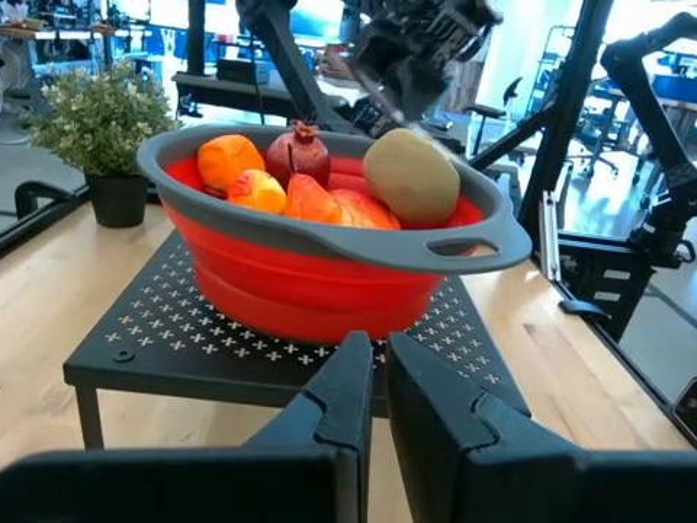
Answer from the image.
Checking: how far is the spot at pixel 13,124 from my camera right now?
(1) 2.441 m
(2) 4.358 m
2

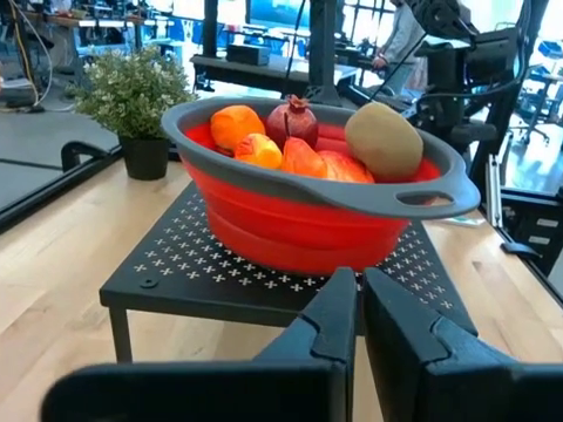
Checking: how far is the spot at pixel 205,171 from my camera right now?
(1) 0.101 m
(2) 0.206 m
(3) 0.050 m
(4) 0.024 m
2

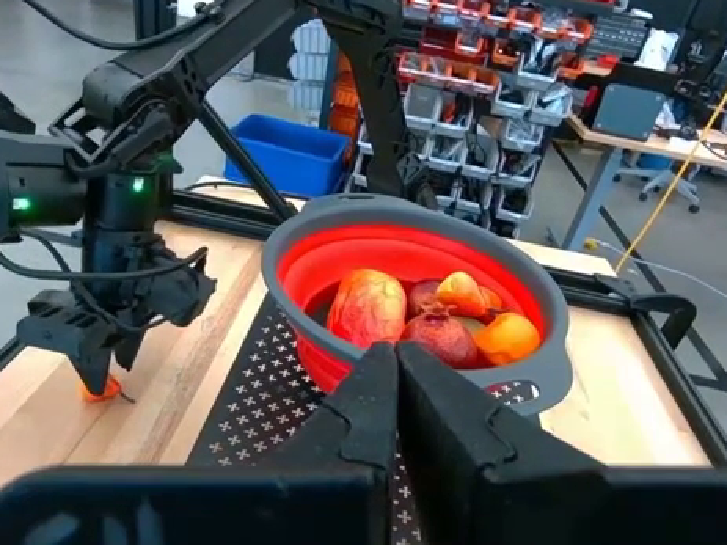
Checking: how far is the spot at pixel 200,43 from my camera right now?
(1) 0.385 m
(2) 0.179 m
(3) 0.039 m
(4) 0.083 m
1

